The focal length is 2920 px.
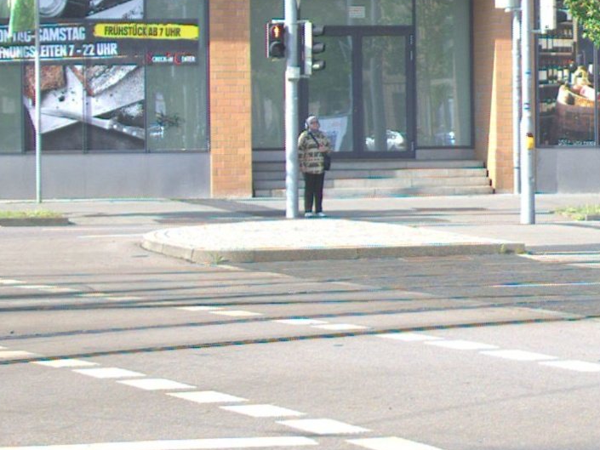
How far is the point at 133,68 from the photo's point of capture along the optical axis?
2113 inches

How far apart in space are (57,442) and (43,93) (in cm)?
4151

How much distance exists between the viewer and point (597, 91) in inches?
2152

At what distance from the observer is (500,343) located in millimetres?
16943

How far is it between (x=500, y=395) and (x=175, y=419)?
185cm

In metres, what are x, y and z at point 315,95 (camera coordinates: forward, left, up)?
(45.33, -0.24, 1.99)

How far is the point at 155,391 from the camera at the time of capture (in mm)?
14207

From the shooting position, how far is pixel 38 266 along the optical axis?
26.6m

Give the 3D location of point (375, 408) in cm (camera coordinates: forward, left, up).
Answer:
(1341, -35, -84)

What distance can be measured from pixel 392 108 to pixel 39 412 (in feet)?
142

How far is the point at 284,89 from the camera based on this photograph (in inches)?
2208

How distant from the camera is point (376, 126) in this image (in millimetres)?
56274

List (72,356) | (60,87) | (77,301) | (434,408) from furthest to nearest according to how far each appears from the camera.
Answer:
(60,87)
(77,301)
(72,356)
(434,408)

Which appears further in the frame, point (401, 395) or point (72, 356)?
point (72, 356)

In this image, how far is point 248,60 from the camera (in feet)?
177

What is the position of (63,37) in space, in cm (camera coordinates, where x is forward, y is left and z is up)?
(5341, 430, 339)

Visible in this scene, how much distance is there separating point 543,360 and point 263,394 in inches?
90.9

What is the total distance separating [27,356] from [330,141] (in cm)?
2933

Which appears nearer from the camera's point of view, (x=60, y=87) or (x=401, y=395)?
(x=401, y=395)

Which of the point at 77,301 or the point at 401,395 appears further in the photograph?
the point at 77,301

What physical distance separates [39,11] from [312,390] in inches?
1453

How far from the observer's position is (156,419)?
12979 mm

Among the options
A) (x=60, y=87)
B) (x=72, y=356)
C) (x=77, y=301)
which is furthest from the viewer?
(x=60, y=87)
